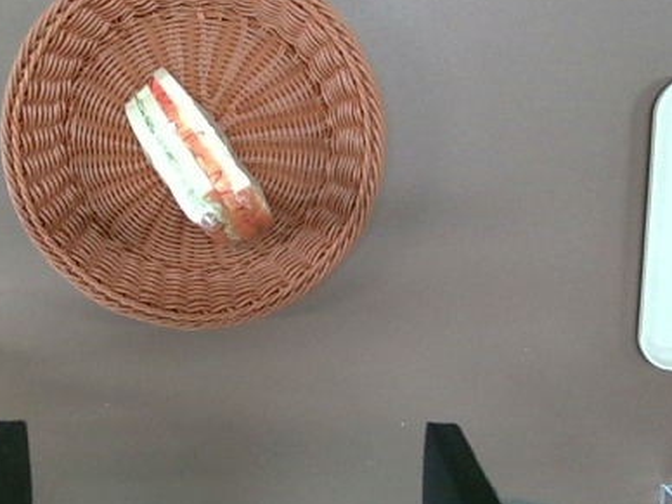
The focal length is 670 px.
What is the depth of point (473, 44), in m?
0.56
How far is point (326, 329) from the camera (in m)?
0.61
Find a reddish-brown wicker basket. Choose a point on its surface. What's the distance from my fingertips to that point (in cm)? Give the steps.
Where the fingertips would meet: at (232, 433), depth ≈ 16.3 cm
Reddish-brown wicker basket: at (252, 44), depth ≈ 54.6 cm
Forward = object depth - fingertip depth = 54.6 - 16.3 = 38.3 cm
Right of the fingertips ≈ -1.2 cm
Down from the fingertips ≈ -19.4 cm
Total distance = √(forward² + right² + down²) = √(38.3² + (-1.2)² + (-19.4)²) = 42.9 cm
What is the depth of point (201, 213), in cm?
45.7
